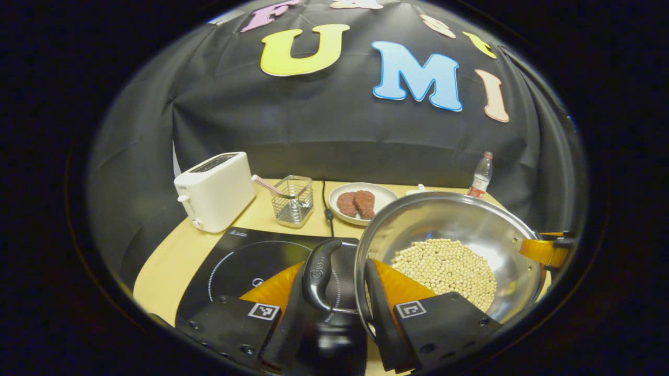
When the spot at [426, 209] and the spot at [296, 127] are compared by distance to the camera, the closer is the spot at [426, 209].
As for the spot at [324, 274] and the spot at [262, 159], the farther away is the spot at [262, 159].
The spot at [385, 277] lies at roughly 10.6 cm from the camera.
The spot at [244, 82] is at a depth of 39.9 cm.
Taking depth into account, the spot at [385, 277] and the spot at [296, 127] are 52.7 cm apart.
From the lens, the spot at [349, 217] is about 36.1 cm away.
